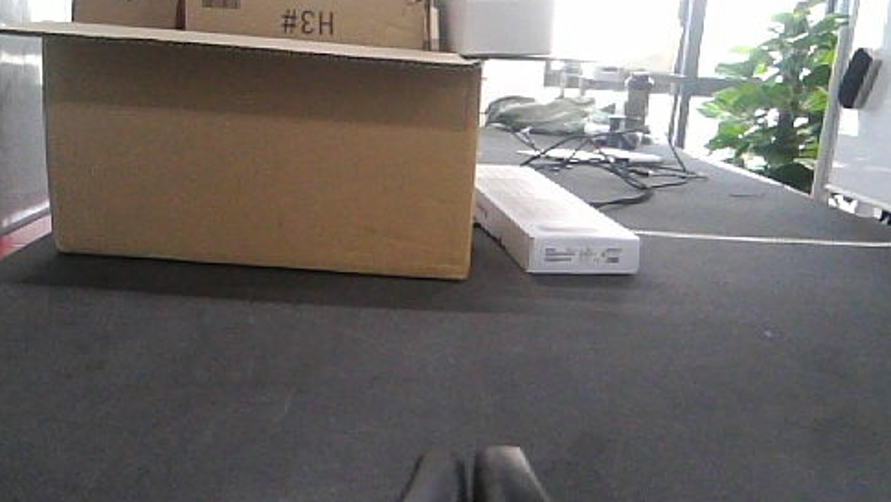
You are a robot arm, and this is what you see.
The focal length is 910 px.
Prompt: How long is the big cardboard box seen at (x=199, y=146) in m?
Response: 0.440 m.

Prompt: What is the distance between the camera and the big cardboard box seen at (x=199, y=146) in m?
Response: 0.944 m.

